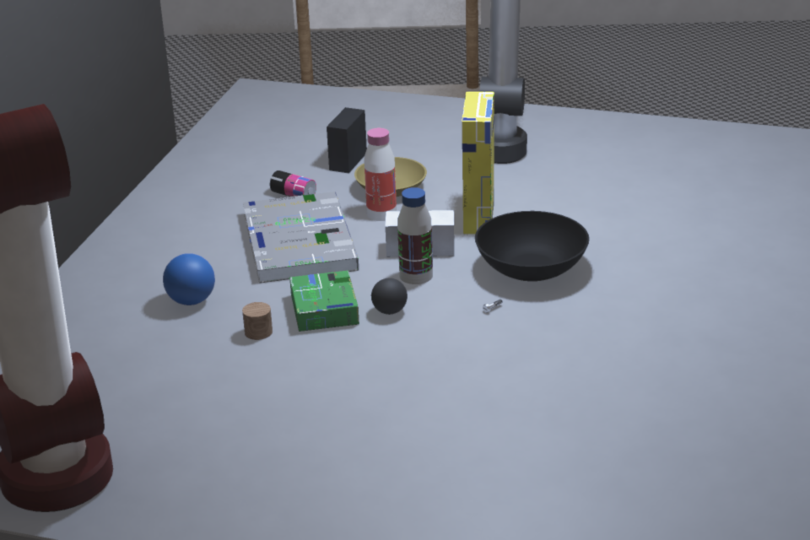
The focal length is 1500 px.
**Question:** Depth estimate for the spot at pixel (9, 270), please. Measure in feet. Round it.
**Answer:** ~5 feet

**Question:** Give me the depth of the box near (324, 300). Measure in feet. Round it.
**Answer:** ~6 feet

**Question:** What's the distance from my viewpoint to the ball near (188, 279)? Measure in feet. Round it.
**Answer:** ~6 feet

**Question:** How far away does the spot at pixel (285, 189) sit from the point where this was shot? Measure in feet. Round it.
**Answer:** ~7 feet

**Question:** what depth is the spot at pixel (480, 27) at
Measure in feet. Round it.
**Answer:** ~16 feet

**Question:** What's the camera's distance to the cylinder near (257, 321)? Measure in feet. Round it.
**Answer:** ~6 feet

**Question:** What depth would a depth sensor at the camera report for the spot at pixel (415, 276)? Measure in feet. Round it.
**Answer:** ~6 feet

